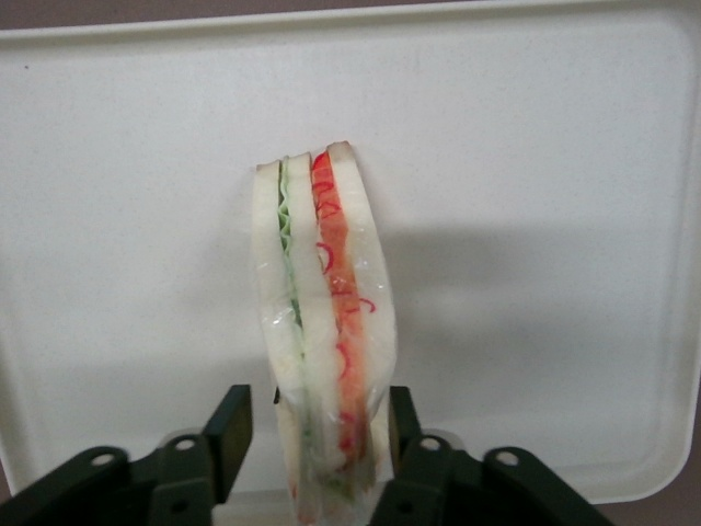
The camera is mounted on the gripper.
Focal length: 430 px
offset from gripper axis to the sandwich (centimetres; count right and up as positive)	[0.2, 4.1]
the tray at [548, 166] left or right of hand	right
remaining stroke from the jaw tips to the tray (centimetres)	6.2
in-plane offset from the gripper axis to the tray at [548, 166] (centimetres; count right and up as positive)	[10.9, 9.4]
